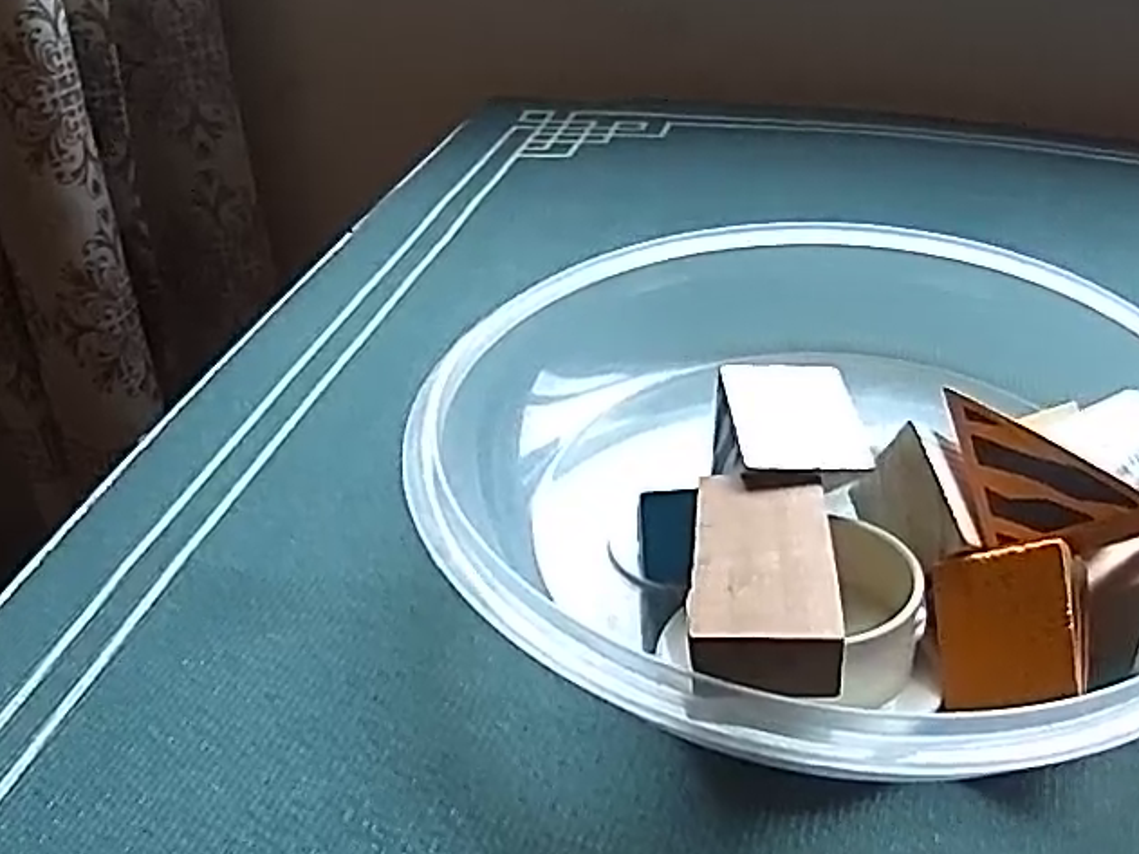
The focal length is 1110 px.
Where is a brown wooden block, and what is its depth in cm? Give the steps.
Location: (764, 573)
Opposite edges: (690, 579), (838, 592)
Span in the image = sqrt((838 - 690)**2 + (592 - 579)**2) = 149 px
Real span ~ 2.7 cm
Distance = focal length * real span / span in the image = 1110 * 2.7 / 149 = 20.1 cm
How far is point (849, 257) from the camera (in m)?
0.326
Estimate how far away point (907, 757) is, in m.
0.170
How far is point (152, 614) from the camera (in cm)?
28.0
